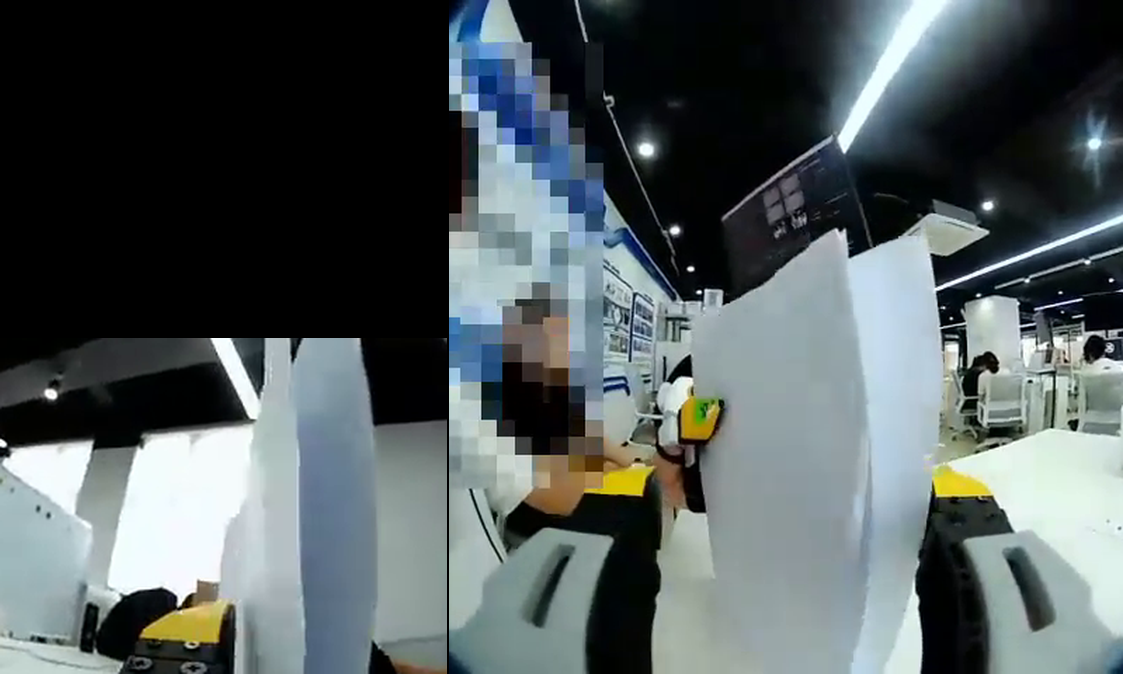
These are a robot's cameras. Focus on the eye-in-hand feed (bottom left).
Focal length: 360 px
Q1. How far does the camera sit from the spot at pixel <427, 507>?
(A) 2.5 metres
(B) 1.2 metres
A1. A

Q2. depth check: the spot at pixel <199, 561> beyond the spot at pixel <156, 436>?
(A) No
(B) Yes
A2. A

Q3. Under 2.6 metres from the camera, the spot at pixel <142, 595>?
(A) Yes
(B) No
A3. A

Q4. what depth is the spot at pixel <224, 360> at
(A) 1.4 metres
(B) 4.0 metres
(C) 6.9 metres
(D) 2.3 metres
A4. D

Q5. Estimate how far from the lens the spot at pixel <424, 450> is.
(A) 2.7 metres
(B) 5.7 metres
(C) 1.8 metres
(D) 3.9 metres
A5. A

